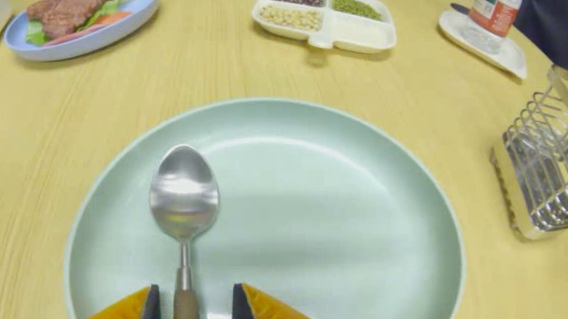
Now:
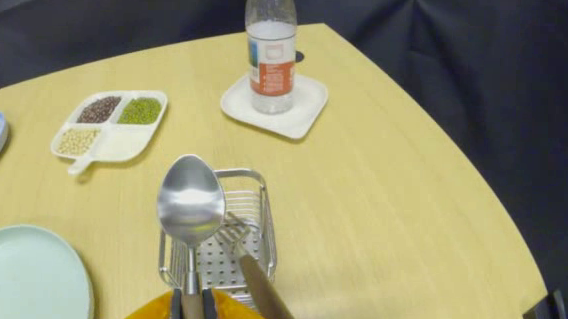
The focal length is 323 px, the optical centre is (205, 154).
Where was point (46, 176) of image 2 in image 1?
[248, 51]
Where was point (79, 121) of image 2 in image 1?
[278, 1]
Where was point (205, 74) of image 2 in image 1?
[395, 0]
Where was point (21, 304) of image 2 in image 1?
[279, 243]
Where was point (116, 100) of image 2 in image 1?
out of view
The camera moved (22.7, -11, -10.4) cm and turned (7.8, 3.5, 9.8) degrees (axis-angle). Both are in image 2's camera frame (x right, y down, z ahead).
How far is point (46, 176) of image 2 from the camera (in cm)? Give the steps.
In image 1: (248, 51)
Lens distortion: too large to triangulate
Estimated depth ~ 40.2 cm
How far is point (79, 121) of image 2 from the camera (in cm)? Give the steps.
In image 1: (278, 1)
Lens distortion: too large to triangulate
Estimated depth ~ 47.0 cm
